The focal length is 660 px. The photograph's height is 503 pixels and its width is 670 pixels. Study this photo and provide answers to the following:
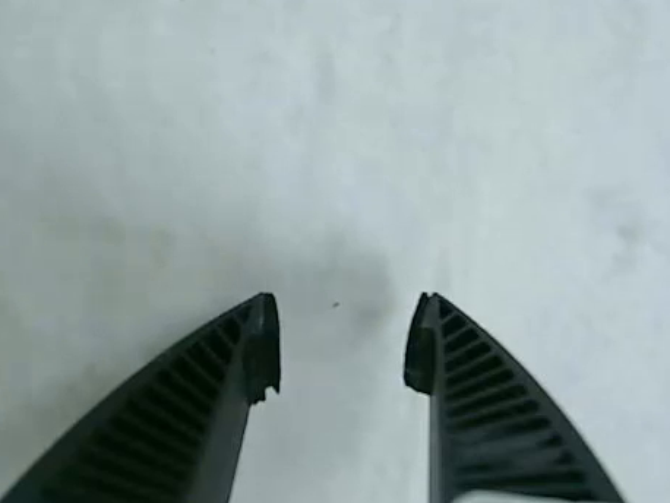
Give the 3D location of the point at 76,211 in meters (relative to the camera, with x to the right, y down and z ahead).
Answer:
(-0.047, -0.007, 0.121)

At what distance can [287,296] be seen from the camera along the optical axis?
132 millimetres

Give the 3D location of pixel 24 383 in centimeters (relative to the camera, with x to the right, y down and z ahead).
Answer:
(-5.7, 2.4, 12.1)

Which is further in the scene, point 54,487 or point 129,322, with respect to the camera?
point 129,322

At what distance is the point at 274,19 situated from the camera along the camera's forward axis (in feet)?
0.415

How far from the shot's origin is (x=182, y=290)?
127mm

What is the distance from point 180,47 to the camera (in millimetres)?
123

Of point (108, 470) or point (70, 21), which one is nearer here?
point (108, 470)

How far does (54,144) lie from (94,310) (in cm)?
3.1

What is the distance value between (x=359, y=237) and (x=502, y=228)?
0.032m

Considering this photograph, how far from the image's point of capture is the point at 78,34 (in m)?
0.118

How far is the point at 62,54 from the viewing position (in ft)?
0.387

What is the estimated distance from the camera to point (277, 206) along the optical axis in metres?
0.130

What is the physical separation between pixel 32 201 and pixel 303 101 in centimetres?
5.3

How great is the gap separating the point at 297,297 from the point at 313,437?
1.16 inches

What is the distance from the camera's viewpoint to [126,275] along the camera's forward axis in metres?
0.124

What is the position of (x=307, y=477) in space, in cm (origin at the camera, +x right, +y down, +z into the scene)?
(-0.6, 4.6, 13.6)

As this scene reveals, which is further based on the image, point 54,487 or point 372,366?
point 372,366

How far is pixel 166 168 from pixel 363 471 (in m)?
0.074

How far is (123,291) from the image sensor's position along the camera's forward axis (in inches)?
4.89
